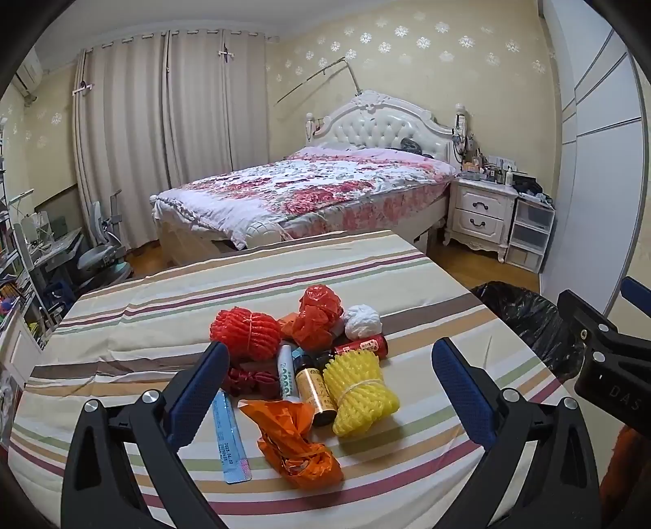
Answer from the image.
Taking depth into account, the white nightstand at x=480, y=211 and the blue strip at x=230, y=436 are 196.3 centimeters apart.
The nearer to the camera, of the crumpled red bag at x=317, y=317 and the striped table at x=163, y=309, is the crumpled red bag.
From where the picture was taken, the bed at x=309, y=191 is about 89.5 centimeters away.
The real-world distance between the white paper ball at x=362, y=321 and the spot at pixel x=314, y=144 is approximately 302.8 centimeters.
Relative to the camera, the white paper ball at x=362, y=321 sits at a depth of 24.9 centimeters.
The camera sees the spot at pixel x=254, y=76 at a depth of 245.6 centimeters.
